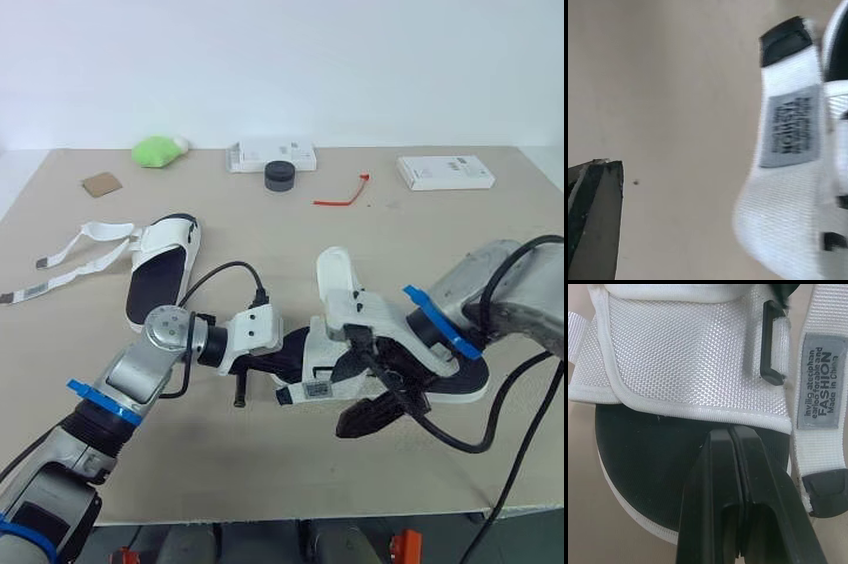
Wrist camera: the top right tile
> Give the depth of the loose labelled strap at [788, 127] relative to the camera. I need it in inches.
5.6 in.
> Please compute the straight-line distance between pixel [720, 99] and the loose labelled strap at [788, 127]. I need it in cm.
4.6 cm.
